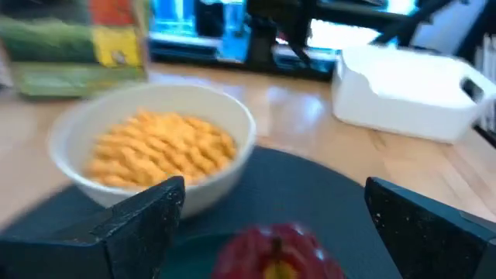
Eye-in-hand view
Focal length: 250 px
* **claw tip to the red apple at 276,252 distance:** 3.0 cm
